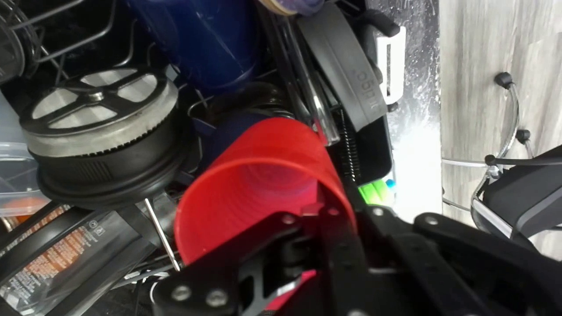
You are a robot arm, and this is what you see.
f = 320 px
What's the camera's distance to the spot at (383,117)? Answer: Estimated at 25.3 cm.
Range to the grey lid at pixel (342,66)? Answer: I'd say 17.3 cm.
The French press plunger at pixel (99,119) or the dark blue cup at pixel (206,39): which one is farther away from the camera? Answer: The dark blue cup.
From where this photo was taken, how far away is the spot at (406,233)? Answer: The spot at (406,233) sits about 10.7 cm away.
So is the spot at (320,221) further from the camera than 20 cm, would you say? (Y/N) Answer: N
